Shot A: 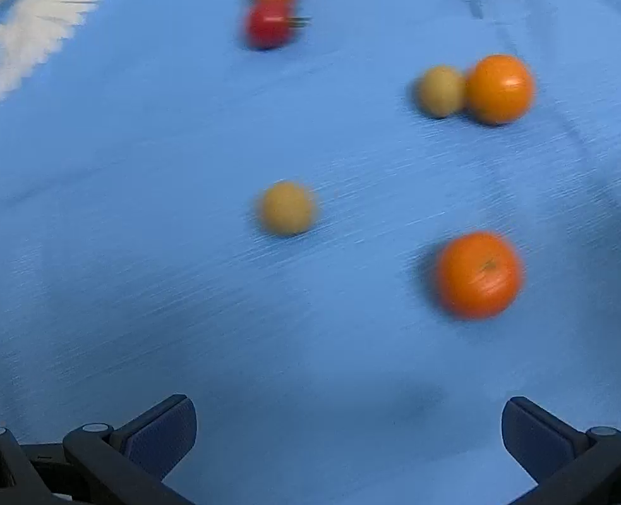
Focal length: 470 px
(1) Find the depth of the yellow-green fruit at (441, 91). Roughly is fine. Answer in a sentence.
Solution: The yellow-green fruit at (441, 91) sits about 0.23m away.
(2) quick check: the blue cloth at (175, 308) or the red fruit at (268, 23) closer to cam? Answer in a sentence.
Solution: The blue cloth is nearer the lens.
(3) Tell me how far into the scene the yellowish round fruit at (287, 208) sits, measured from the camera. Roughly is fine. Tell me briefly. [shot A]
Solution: 0.21m, roughly.
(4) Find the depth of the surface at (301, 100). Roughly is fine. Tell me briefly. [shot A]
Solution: 0.25m or so.
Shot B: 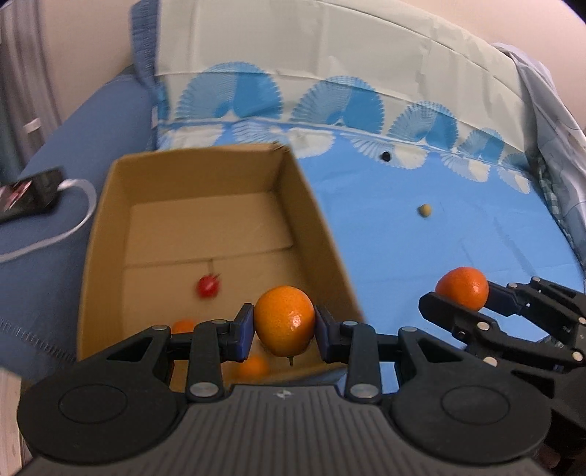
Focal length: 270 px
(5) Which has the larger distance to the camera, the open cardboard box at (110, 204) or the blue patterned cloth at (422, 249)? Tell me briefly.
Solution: Farther: the blue patterned cloth
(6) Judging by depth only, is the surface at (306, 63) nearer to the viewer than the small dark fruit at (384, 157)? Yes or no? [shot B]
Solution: Yes
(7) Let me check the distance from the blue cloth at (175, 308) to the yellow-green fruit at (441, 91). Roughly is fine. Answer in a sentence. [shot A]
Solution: I get 0.17m.
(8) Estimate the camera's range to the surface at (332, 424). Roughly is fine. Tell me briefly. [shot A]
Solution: Close to 0.19m.
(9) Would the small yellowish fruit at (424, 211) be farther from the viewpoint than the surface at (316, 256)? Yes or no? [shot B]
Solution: Yes
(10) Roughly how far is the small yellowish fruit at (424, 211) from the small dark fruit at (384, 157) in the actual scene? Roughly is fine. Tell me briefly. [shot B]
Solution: Looks like 0.19m.
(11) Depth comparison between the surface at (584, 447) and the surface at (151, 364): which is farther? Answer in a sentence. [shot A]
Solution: The surface at (151, 364) is farther.
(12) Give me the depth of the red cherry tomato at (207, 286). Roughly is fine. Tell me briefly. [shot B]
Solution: Somewhere near 0.34m.
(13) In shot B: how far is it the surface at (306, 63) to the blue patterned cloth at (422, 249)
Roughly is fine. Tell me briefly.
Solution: approx 0.51m
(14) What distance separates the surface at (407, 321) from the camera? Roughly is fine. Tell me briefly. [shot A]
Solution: Roughly 0.20m from the viewpoint.
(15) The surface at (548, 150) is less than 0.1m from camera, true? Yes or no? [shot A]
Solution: No
